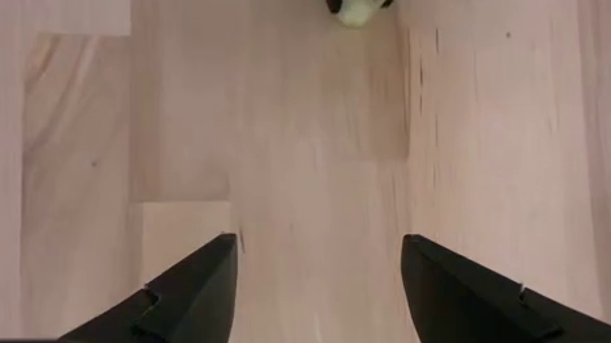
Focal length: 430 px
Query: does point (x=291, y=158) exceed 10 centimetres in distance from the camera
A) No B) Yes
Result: B
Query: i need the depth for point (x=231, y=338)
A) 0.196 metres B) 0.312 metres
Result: A
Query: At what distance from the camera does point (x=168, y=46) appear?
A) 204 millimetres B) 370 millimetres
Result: A
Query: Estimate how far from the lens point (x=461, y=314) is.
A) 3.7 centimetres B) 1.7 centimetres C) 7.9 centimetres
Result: C
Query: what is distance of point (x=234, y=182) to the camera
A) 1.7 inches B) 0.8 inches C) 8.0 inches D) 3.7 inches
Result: C
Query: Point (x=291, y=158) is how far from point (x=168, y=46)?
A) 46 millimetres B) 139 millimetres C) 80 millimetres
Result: C
